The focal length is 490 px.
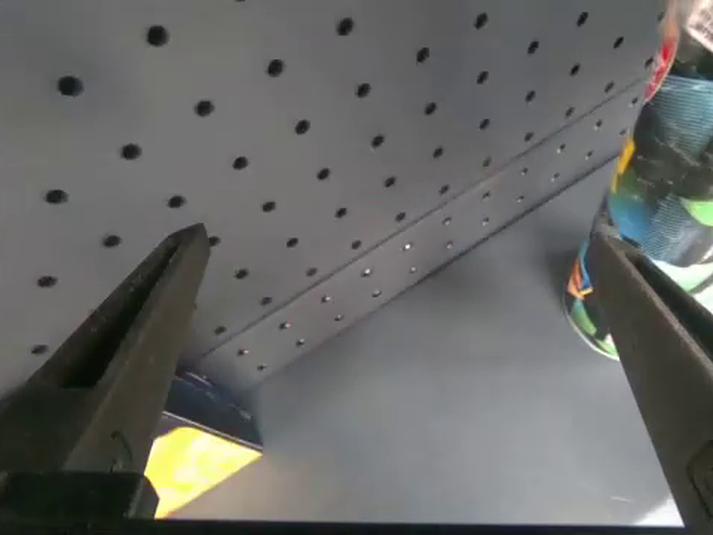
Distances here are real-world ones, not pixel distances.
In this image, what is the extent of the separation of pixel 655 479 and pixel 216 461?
189mm

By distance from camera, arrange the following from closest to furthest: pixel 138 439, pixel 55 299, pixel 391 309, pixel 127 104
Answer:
pixel 138 439 → pixel 127 104 → pixel 55 299 → pixel 391 309

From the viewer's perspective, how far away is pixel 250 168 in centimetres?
16.2

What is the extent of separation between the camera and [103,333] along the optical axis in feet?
0.294

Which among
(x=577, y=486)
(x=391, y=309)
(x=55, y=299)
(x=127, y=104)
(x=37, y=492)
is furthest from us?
(x=391, y=309)

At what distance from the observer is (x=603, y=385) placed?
0.228 metres

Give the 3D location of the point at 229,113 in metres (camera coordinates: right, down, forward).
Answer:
(-0.038, -0.046, 0.145)

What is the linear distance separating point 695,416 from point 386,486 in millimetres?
162

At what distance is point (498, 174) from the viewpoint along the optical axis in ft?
0.774

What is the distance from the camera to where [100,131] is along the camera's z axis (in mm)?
129

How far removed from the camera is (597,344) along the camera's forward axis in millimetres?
233

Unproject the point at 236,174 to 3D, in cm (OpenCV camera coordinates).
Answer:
(-4.0, -3.1, 16.2)

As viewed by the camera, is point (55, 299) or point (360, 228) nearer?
point (55, 299)

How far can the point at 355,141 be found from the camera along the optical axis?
0.178 m

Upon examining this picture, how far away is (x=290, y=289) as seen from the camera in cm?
21.7

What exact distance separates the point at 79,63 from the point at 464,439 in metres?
0.205

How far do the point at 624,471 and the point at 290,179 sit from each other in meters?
0.186

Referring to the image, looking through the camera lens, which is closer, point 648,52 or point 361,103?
point 361,103

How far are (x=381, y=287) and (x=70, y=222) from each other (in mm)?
148

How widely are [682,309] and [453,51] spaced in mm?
116

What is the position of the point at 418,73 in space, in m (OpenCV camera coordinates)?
(0.021, -0.067, 0.170)

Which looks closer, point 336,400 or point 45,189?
point 45,189

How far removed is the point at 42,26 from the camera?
0.353 ft
